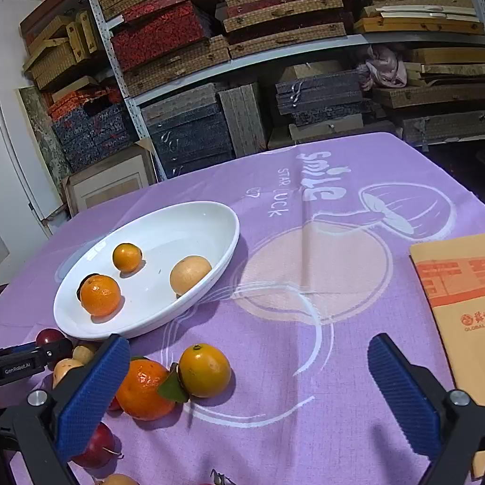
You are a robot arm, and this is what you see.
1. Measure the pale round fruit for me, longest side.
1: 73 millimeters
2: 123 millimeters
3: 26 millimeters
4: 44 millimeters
4
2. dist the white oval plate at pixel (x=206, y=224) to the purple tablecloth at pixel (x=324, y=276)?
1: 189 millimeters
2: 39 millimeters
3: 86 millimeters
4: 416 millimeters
1
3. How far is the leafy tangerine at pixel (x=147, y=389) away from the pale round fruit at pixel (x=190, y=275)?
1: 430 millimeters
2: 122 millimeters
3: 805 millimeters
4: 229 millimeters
2
